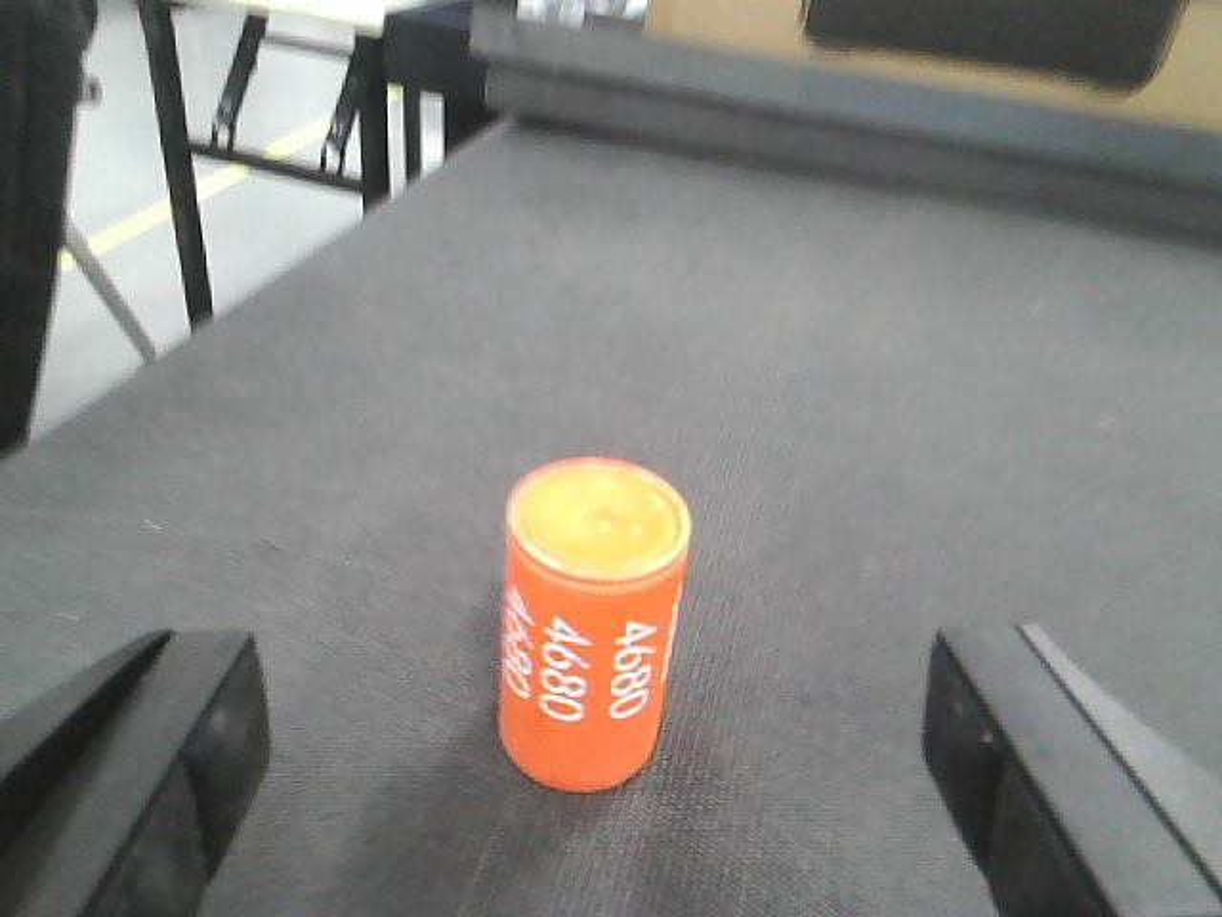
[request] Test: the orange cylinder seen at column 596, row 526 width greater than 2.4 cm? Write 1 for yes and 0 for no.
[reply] 1
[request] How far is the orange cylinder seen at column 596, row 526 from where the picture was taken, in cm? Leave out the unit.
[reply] 24
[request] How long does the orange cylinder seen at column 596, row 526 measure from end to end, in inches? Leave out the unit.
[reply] 4
